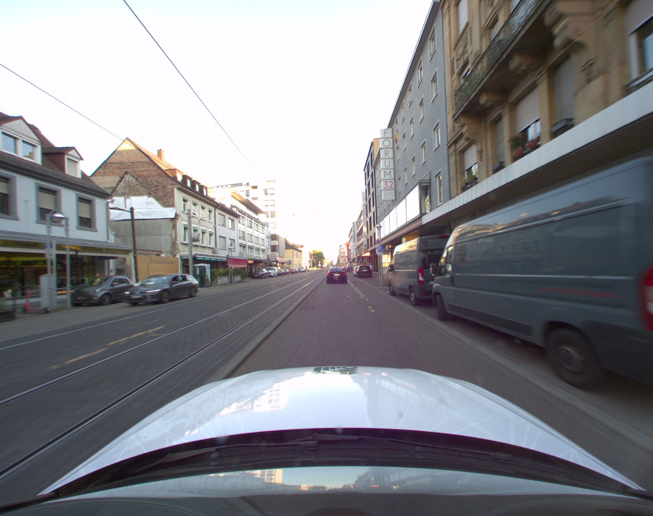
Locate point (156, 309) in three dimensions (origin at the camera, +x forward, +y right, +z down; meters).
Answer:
(11.00, -6.86, 2.05)

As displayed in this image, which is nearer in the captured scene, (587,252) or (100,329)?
(587,252)

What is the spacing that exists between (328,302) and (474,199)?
6.74 metres

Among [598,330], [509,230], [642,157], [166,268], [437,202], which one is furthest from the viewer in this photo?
[166,268]

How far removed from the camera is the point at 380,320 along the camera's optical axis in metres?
7.37

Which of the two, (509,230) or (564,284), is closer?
(564,284)

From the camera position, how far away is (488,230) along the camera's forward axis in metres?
4.84

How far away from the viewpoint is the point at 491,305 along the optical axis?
471cm

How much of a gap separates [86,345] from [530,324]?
8.16 m

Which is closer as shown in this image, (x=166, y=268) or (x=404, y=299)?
(x=404, y=299)

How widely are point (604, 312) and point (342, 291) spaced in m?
13.5

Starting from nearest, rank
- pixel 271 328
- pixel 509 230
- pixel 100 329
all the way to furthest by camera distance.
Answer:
pixel 509 230 → pixel 271 328 → pixel 100 329

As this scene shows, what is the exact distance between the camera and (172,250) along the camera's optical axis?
28124mm

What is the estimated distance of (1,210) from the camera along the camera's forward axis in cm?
1684

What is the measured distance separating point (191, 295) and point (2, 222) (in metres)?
9.19

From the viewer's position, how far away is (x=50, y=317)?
10.9m

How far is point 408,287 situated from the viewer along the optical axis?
33.7 feet

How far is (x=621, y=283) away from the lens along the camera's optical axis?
252cm

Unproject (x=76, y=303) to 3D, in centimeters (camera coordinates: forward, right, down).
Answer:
(1393, -1270, 232)

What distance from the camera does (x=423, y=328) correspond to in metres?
6.38

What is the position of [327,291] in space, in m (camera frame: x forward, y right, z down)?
(16.50, 0.07, 2.03)

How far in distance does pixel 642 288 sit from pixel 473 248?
9.51 feet

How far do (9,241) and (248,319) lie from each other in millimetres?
13208
